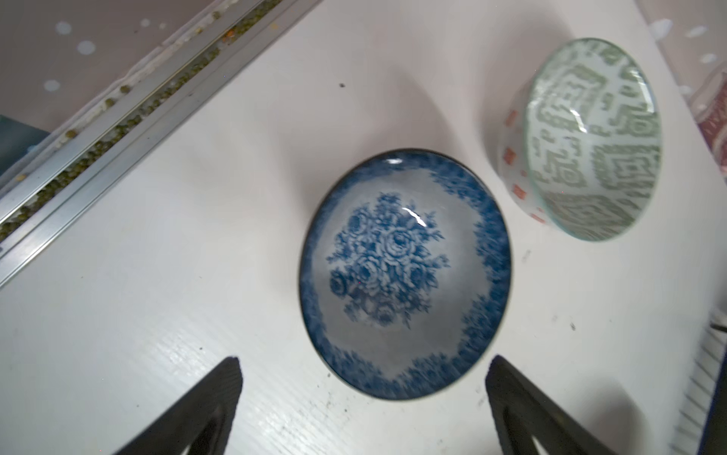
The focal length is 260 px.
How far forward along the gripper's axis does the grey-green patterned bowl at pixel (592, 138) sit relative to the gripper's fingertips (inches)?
5.8
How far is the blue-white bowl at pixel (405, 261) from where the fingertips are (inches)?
3.7
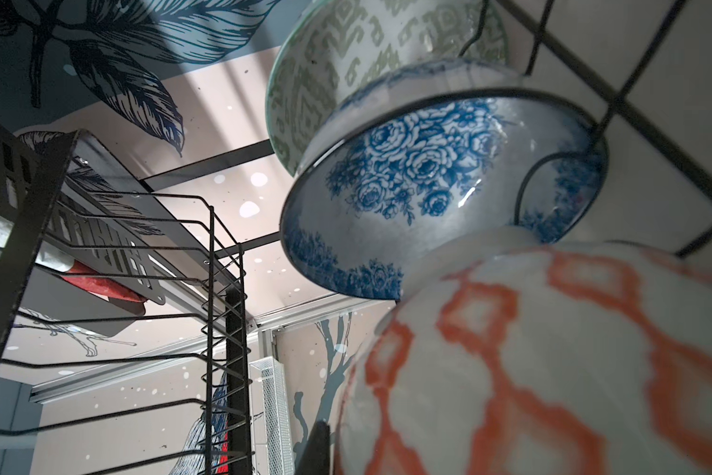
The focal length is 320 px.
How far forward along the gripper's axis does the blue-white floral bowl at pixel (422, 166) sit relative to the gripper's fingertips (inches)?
3.9
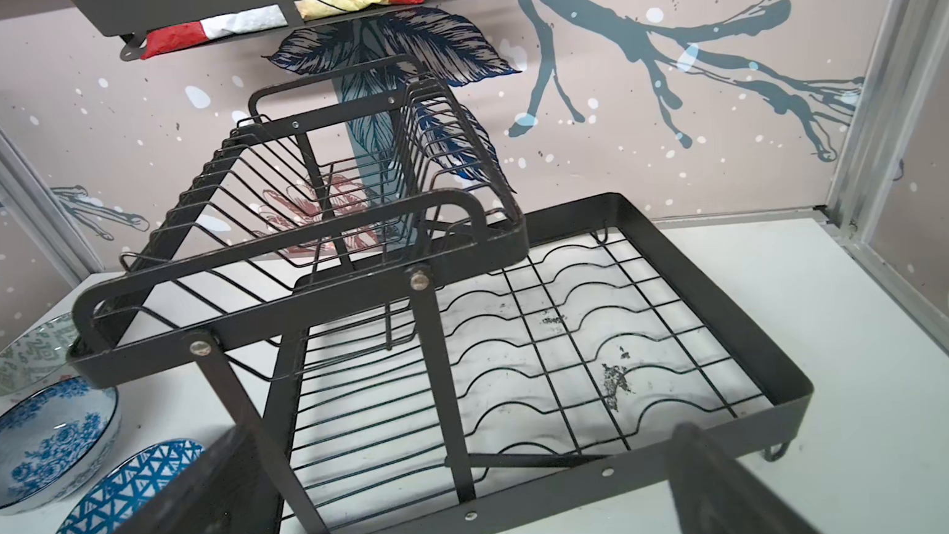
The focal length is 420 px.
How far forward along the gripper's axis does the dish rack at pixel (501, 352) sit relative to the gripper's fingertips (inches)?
9.9
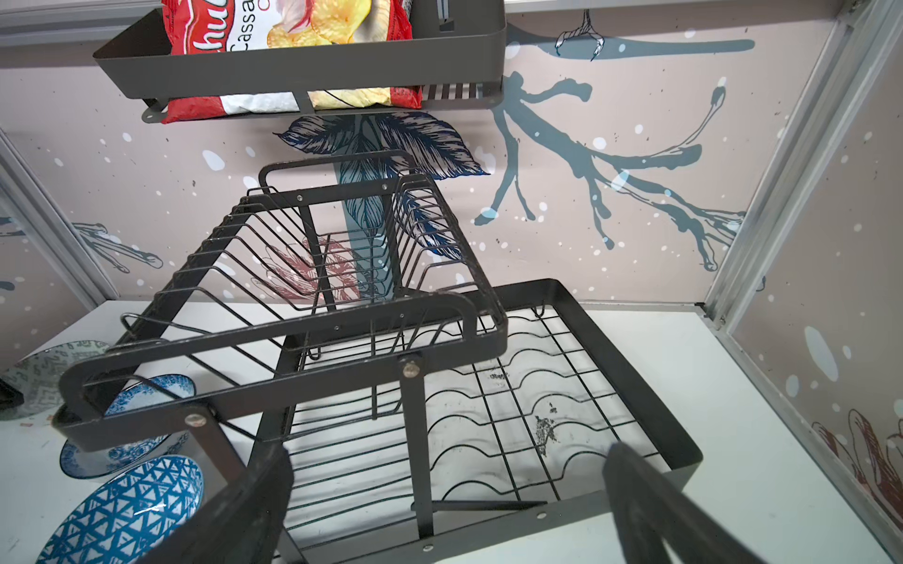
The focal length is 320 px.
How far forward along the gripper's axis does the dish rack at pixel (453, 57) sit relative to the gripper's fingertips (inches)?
10.5
